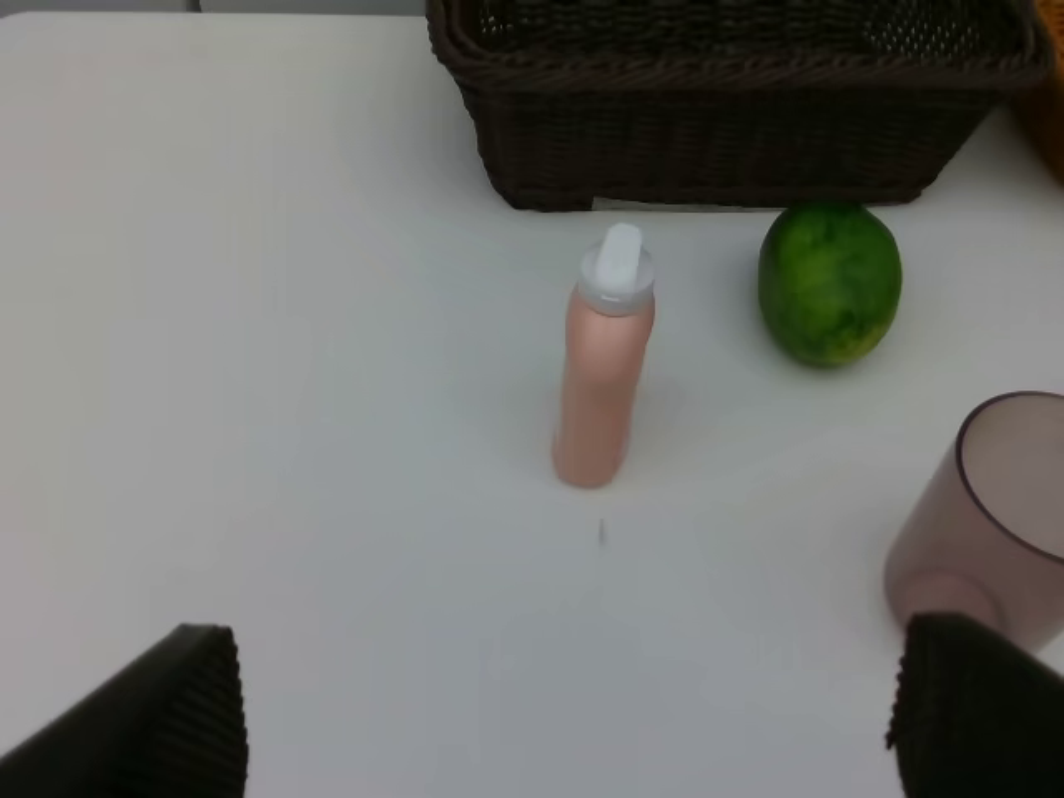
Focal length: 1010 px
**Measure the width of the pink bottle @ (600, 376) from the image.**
2.9 cm.

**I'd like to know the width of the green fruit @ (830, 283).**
6.2 cm.

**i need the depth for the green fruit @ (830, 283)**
44.2 cm.

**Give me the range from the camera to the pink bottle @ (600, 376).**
37.1 cm.

